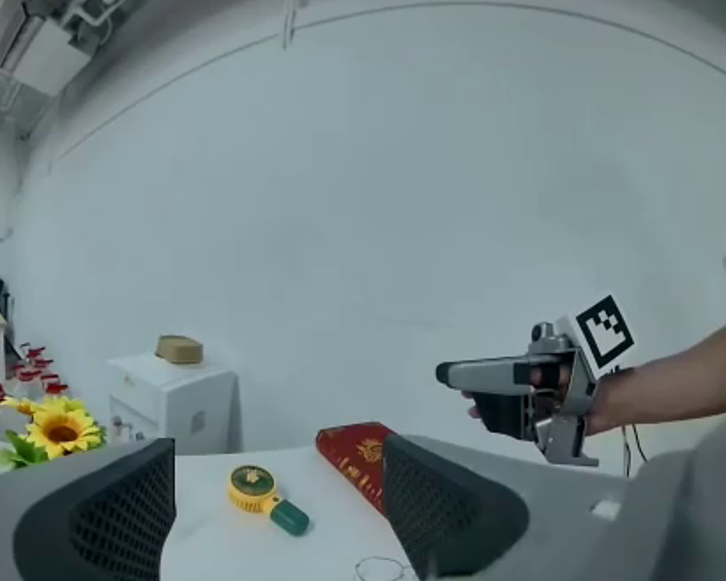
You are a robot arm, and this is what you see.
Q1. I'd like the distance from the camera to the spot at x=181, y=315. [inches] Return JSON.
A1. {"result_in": 33.7}

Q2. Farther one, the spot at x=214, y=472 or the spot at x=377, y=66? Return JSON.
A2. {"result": "spot at x=377, y=66"}

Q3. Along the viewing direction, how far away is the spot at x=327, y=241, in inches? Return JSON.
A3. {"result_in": 29.7}

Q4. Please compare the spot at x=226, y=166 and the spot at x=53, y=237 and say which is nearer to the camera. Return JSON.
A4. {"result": "spot at x=226, y=166"}

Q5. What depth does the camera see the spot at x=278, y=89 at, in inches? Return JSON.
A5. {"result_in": 32.6}

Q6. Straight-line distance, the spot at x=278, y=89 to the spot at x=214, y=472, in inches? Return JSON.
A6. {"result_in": 46.6}

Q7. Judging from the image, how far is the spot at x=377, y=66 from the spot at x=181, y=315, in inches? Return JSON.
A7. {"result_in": 44.5}

